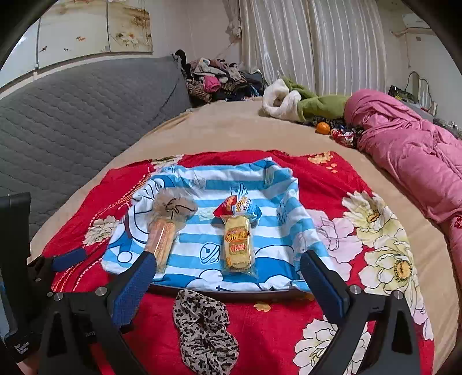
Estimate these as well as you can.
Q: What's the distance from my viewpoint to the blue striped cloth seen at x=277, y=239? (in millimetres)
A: Close to 276 mm.
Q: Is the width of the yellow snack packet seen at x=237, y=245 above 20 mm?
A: Yes.
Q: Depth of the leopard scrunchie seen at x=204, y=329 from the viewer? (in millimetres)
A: Roughly 163 mm from the viewpoint.
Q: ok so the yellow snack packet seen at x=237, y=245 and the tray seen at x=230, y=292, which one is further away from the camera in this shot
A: The yellow snack packet.
